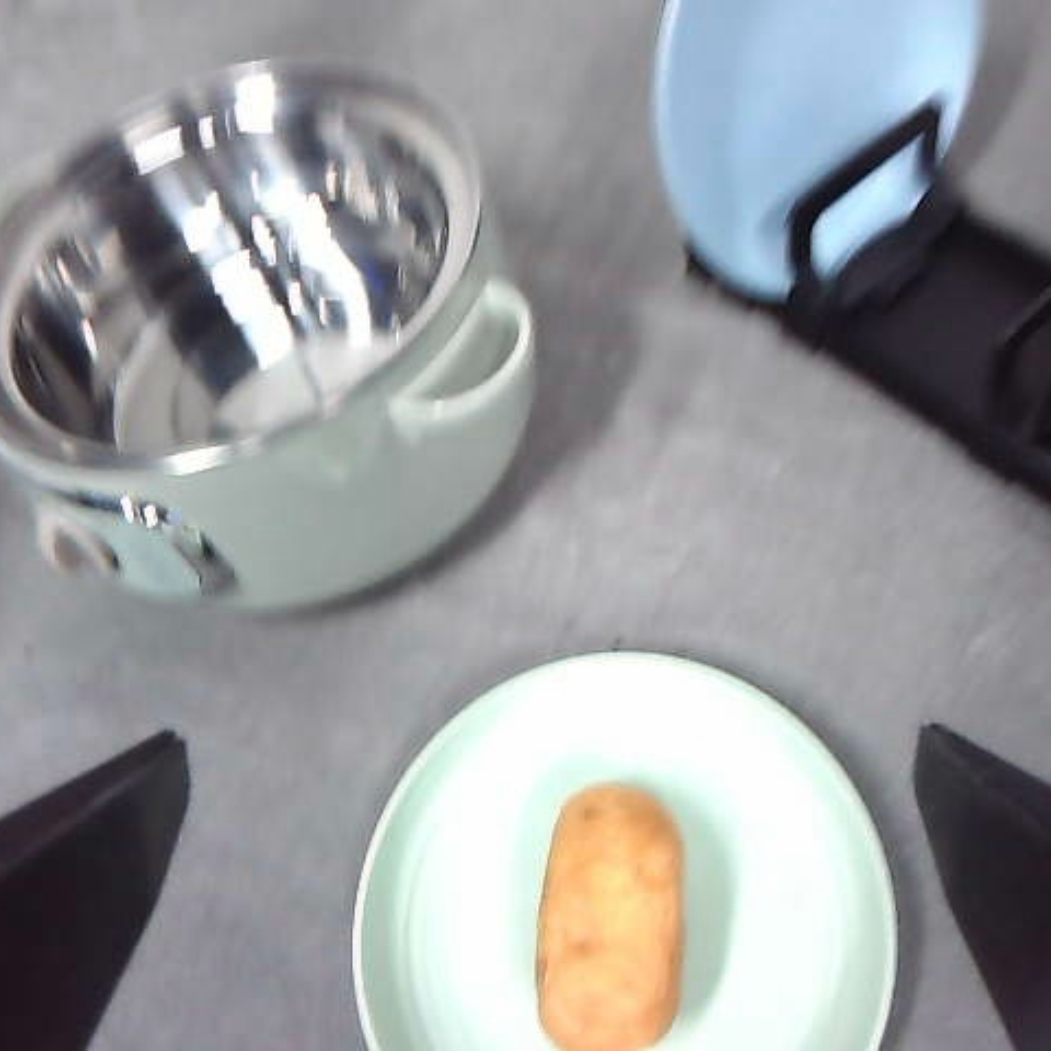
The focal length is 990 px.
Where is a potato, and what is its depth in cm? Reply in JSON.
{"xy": [611, 892], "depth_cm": 34.0}
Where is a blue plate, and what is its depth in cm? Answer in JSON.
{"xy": [774, 88], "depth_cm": 48.5}
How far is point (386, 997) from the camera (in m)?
0.373
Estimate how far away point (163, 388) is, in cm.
49.6
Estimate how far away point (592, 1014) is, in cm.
32.3
